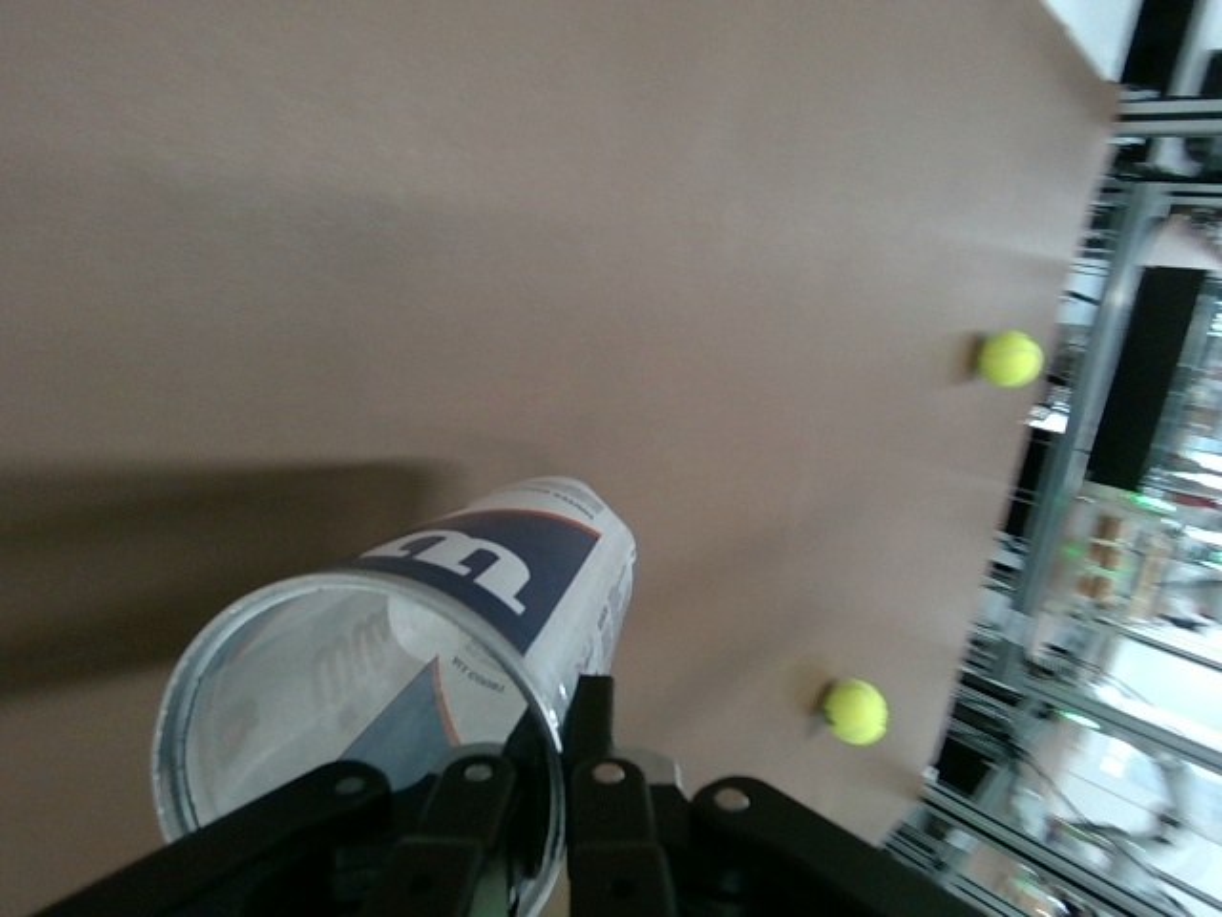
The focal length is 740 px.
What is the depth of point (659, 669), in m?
0.54
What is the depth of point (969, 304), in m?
0.83
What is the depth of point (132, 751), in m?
0.27
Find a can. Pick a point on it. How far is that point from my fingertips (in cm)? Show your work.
Where the fingertips would meet: pixel (570, 746), depth ≈ 16.4 cm
Can: pixel (405, 654), depth ≈ 20.5 cm
Ahead = object depth - fingertip depth = 20.5 - 16.4 = 4.1 cm
Right of the fingertips ≈ -4.8 cm
Down from the fingertips ≈ -1.0 cm
Distance = sqrt(ahead^2 + right^2 + down^2) = sqrt(4.1^2 + (-4.8)^2 + (-1.0)^2) = 6.4 cm
